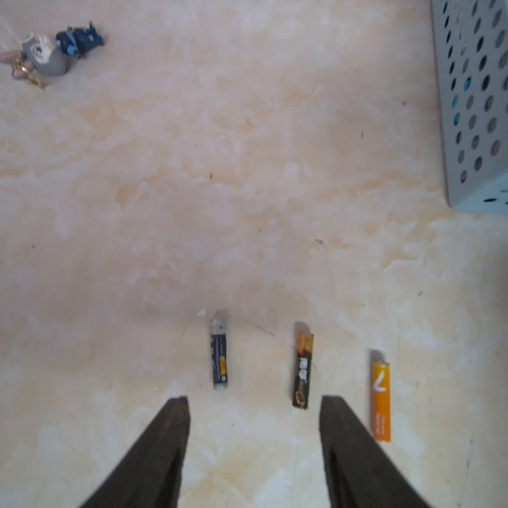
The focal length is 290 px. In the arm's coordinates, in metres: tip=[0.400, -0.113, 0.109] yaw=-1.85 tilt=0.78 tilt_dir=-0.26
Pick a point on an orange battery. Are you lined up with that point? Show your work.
Orange battery: at (382, 413)
Going straight down, the gripper lands at: (255, 381)
Error right in the image ≈ 0.077 m
Error up in the image ≈ -0.016 m
Image right, in the arm's axes = (cos(yaw), sin(yaw)) = (cos(-1.85), sin(-1.85)) = (-0.276, -0.961)
Image up, in the arm's axes = (-sin(yaw), cos(yaw)) = (0.961, -0.276)
Move = error right × image right + error up × image up = 0.077 × (-0.276, -0.961) + (-0.016) × (0.961, -0.276) = (-0.037, -0.070) m
New position = tip + move = (0.400, -0.113) + (-0.037, -0.070) = (0.363, -0.183) m
Length of the move = √((-0.037)² + (-0.070)²) = 0.079 m
Lined up (within 0.02 m)? 0.079 ≥ 0.02, so no
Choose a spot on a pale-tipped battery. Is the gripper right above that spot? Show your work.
Pale-tipped battery: at (221, 316)
Going straight down, the gripper lands at: (255, 381)
Error right in the image ≈ -0.025 m
Error up in the image ≈ 0.041 m
Image right, in the arm's axes = (cos(yaw), sin(yaw)) = (cos(-1.85), sin(-1.85)) = (-0.276, -0.961)
Image up, in the arm's axes = (-sin(yaw), cos(yaw)) = (0.961, -0.276)
Move = error right × image right + error up × image up = -0.025 × (-0.276, -0.961) + 0.041 × (0.961, -0.276) = (0.046, 0.013) m
New position = tip + move = (0.400, -0.113) + (0.046, 0.013) = (0.446, -0.100) m
Length of the move = √(0.046² + 0.013²) = 0.048 m
Lined up (within 0.02 m)? 0.048 ≥ 0.02, so no
